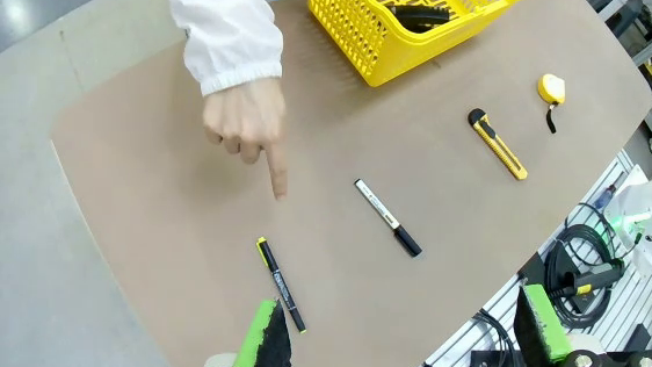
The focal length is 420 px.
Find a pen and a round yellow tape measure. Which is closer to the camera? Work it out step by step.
Pen: pixel (398, 229), depth: about 58.9 cm
Round yellow tape measure: pixel (550, 86), depth: about 75.7 cm
Compare the depths: 58.9 < 75.7
Closer to the camera: pen
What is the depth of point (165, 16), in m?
1.534
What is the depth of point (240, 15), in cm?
40.6
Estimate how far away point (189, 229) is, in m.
0.513
